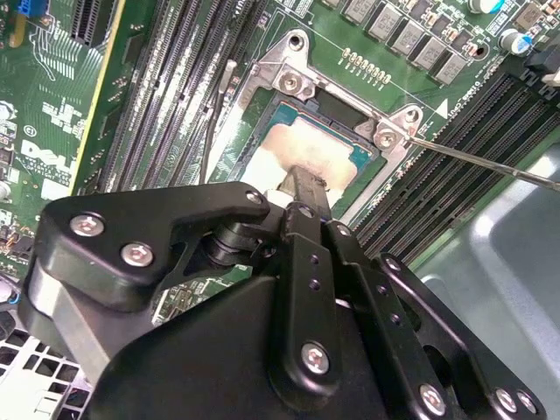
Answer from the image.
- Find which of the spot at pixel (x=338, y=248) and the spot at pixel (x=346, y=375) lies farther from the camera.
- The spot at pixel (x=338, y=248)
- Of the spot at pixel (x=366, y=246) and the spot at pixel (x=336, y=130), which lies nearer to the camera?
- The spot at pixel (x=336, y=130)
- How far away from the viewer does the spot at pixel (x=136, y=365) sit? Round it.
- 5 centimeters
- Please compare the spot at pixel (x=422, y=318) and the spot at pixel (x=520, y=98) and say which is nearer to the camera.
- The spot at pixel (x=422, y=318)
